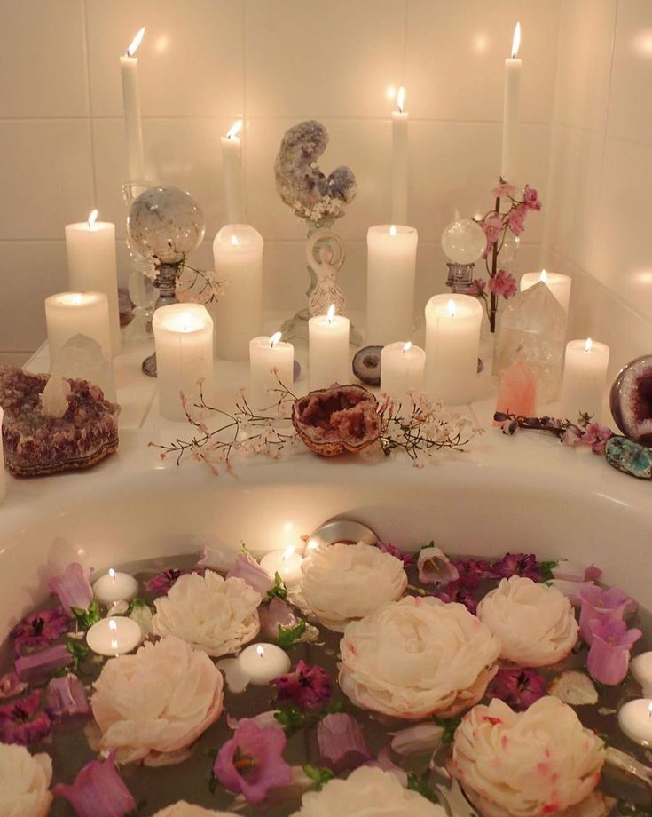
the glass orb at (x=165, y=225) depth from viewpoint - 158 cm.
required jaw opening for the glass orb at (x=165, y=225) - 8 cm.
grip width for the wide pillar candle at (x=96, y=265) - 5 cm.
